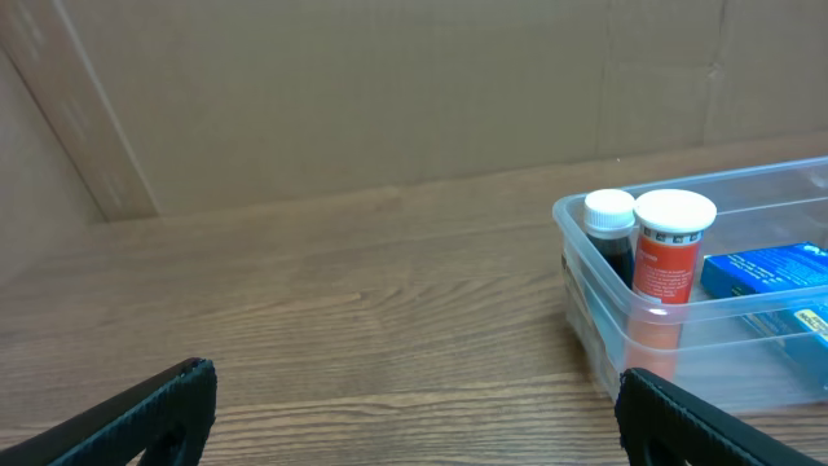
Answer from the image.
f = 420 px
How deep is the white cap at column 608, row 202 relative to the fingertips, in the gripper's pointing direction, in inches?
6.8
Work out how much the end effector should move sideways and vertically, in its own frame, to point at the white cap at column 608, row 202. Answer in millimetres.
119 right / 24 down
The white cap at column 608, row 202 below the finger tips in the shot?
no
